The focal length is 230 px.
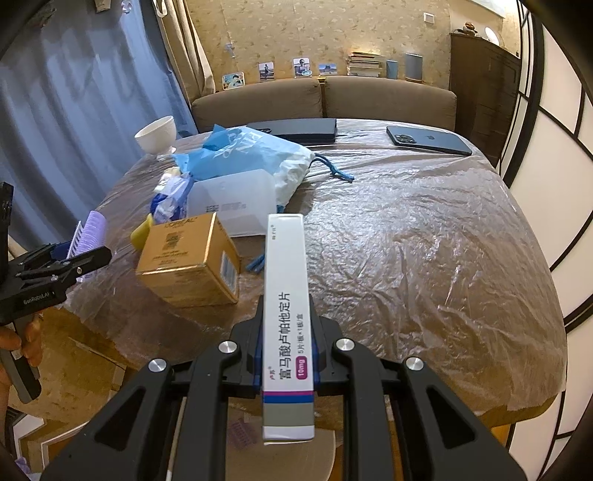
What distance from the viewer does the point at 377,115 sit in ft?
3.995

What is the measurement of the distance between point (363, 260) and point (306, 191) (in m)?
0.103

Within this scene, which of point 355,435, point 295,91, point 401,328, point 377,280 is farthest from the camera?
point 295,91

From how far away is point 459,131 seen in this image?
44.82 inches

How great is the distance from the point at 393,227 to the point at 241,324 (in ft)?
0.526

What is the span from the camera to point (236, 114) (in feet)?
4.507

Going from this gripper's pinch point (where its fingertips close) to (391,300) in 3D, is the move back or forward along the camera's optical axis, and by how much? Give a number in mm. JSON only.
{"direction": "forward", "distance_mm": 22}

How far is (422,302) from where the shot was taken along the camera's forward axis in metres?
0.145

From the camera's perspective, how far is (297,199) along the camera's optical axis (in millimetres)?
233

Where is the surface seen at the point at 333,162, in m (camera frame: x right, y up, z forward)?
(0.058, 0.109, 0.268)

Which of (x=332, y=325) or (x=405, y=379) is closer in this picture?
(x=405, y=379)

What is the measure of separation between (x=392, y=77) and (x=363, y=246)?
171.7 centimetres

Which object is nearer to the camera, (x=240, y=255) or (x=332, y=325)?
(x=332, y=325)

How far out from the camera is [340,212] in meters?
0.213

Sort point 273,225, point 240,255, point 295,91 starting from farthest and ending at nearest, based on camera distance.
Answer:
point 295,91 → point 240,255 → point 273,225

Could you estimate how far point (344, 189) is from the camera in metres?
0.232

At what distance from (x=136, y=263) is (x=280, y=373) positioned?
22.2cm

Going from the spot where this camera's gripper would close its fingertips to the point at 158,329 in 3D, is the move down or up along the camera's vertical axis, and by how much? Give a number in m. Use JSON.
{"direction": "down", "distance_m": 0.032}

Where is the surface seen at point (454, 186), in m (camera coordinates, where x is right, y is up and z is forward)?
(0.203, 0.077, 0.214)

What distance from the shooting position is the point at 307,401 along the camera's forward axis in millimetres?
65

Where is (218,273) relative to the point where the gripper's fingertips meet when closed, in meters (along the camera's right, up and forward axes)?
(-0.045, 0.021, 0.014)

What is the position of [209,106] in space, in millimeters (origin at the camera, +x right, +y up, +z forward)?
(-562, 1035, 1349)

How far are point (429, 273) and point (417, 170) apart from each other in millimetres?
149

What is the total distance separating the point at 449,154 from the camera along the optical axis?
0.254m

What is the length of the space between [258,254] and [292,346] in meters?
0.127

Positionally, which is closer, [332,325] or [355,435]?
[355,435]

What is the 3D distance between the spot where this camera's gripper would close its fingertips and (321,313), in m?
0.036
